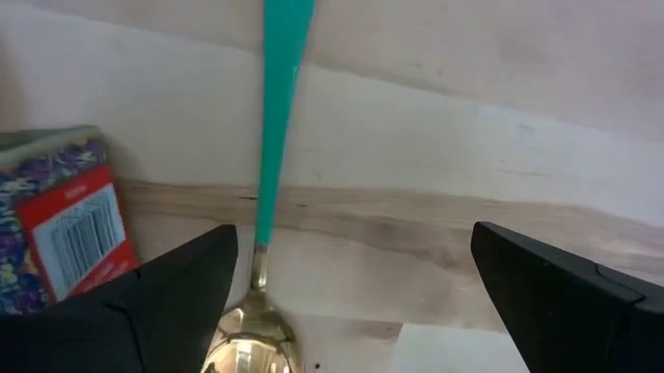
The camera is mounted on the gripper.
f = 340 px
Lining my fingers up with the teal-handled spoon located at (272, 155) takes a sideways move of 2.9 centimeters to the left.
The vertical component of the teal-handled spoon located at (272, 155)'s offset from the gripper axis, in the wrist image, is 2.6 centimeters up.
